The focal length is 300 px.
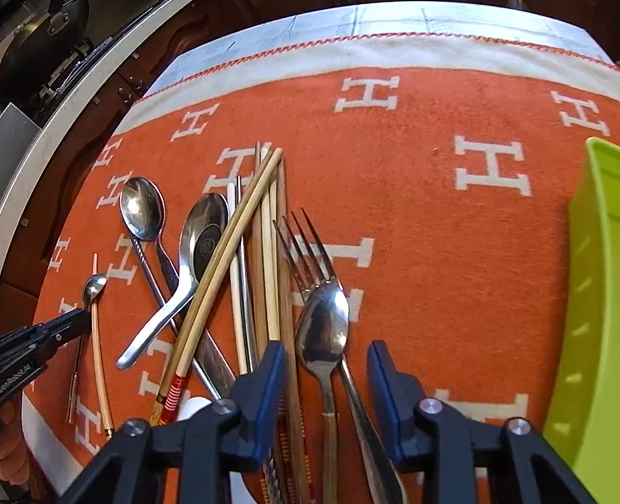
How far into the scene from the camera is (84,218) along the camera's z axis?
11.18 inches

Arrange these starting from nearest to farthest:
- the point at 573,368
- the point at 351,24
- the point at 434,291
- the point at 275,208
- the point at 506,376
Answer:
1. the point at 573,368
2. the point at 506,376
3. the point at 434,291
4. the point at 275,208
5. the point at 351,24

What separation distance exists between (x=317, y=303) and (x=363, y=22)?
32.8cm

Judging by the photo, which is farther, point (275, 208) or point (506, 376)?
point (275, 208)

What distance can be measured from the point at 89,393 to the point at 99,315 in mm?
67

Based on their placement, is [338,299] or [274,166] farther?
[274,166]

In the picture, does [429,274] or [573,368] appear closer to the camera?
[573,368]

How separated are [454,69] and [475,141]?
89 millimetres

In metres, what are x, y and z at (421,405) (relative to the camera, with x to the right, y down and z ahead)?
(0.032, 0.044, 0.074)

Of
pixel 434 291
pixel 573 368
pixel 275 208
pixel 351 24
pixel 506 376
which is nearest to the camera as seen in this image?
pixel 573 368

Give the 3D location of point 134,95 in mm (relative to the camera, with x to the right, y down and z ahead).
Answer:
(-343, -308, 459)

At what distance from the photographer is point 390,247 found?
150mm

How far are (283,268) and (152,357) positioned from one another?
0.355 feet

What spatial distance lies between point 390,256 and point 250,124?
0.166m

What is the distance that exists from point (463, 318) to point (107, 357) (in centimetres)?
24.0

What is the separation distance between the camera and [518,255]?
125mm

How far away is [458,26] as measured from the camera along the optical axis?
0.230m

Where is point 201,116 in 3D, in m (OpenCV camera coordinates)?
(-0.110, -0.137, 0.271)

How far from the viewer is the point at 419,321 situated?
130 millimetres

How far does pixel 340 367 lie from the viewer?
5.12 inches

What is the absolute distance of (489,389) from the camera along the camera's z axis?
10.6 cm

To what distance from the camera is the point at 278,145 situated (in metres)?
0.210

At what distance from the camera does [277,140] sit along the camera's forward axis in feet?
0.700
